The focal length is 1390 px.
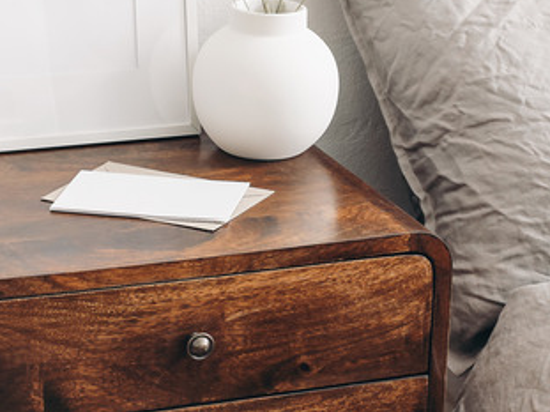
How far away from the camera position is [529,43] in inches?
55.9

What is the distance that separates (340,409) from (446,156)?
12.1 inches

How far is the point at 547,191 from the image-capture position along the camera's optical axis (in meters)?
1.34

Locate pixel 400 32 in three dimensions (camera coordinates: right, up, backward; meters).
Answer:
(0.13, 0.18, -1.46)

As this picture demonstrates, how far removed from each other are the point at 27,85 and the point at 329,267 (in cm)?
41

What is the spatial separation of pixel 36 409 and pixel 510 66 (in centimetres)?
59

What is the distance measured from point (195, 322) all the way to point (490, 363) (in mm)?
296

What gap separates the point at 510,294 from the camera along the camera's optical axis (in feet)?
4.32

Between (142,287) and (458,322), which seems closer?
(142,287)

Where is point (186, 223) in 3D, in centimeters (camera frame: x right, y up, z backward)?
(-8, -2, -121)

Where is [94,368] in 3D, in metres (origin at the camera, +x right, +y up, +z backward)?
(-0.14, -0.13, -1.13)

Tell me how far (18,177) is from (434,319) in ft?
1.35

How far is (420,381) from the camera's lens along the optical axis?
1261mm

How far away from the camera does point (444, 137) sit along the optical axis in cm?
141

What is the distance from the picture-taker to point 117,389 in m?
1.15

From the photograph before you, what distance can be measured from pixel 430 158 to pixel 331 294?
277mm

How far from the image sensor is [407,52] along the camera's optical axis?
4.74 feet

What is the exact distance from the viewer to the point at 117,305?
1.12 m

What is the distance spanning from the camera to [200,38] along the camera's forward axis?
1.55m

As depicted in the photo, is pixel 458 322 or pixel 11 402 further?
pixel 458 322

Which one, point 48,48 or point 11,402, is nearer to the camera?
point 11,402
